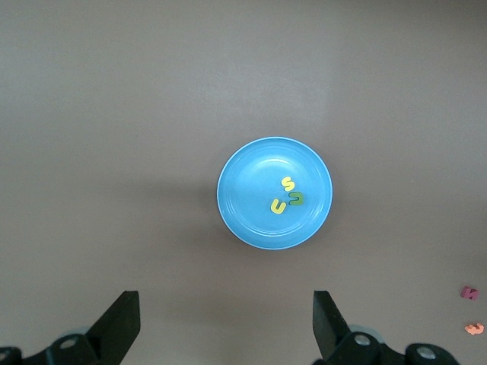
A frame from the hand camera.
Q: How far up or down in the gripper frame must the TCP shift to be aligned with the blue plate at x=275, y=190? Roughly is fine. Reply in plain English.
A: According to the wrist camera, the blue plate at x=275, y=190 sits relative to the claw's center line at 0.02 meters up.
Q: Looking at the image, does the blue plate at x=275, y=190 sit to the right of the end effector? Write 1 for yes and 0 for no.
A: 1
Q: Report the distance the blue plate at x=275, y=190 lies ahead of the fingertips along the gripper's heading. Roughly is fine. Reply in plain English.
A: The along-axis distance from the fingertips to the blue plate at x=275, y=190 works out to 0.36 meters.
